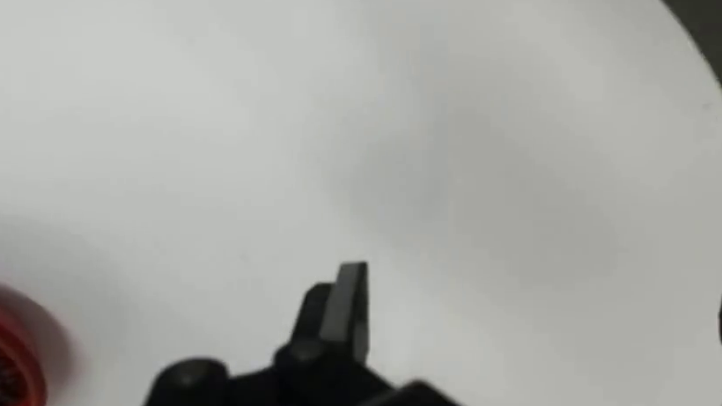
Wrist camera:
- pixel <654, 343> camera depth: 59.3cm.
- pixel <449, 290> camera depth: 57.2cm.
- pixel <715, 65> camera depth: 109.4cm.
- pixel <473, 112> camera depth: 49.7cm.
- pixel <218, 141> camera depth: 51.1cm.
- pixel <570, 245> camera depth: 54.8cm.
